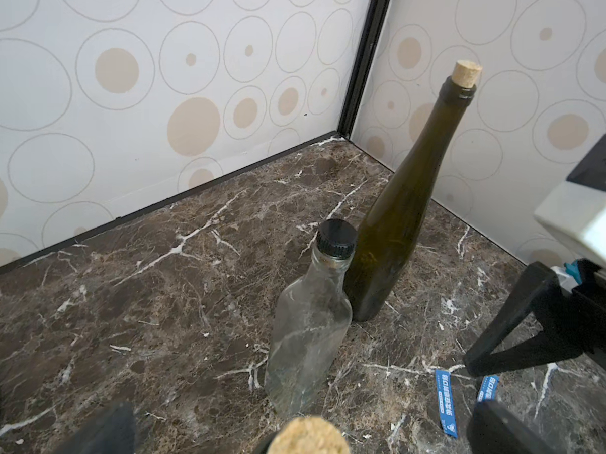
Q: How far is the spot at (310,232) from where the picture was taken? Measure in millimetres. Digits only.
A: 613
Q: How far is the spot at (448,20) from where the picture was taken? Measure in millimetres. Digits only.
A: 655
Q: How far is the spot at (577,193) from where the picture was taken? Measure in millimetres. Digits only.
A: 147
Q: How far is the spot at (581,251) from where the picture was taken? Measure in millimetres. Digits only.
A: 148
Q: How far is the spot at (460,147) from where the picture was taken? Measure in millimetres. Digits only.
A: 728
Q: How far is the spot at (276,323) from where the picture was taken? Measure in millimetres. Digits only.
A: 313
